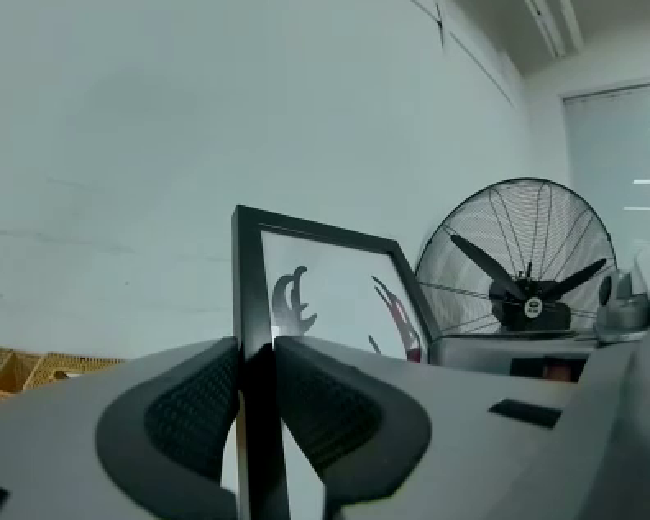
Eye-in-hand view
**Question:** Work out how far the surface at (424, 260) is from the camera's viewpoint. I need it in millimetres. No need to be exact. Answer in JSON.
**Answer:** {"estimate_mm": 813}

**Question:** Which is nearer to us in this shot, the surface at (450, 168) or the surface at (352, 102)? Answer in JSON.
**Answer:** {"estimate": "surface at (352, 102)"}

**Question:** How much further away from here is the surface at (370, 112) than the surface at (161, 386) in millimetres? No need to be exact. Answer in JSON.
**Answer:** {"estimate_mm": 549}

**Question:** Depth-wise, which is further back, the surface at (466, 97) or the surface at (158, 130)? Answer in JSON.
**Answer:** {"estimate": "surface at (466, 97)"}

**Question:** distance from the surface at (466, 97) to the surface at (370, 112) in millimetres? No need to be exact. Answer in JSON.
**Answer:** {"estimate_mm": 656}

